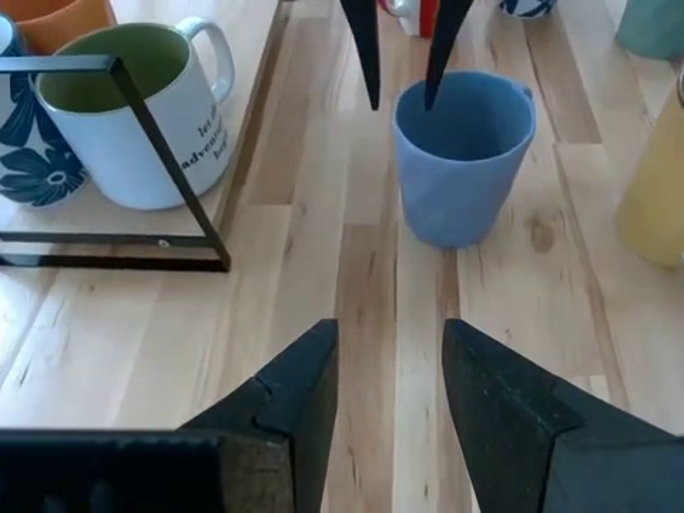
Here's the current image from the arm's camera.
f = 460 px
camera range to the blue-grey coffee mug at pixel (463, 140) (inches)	13.0
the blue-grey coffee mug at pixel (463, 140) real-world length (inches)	4.6
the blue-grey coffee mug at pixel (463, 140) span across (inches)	3.0
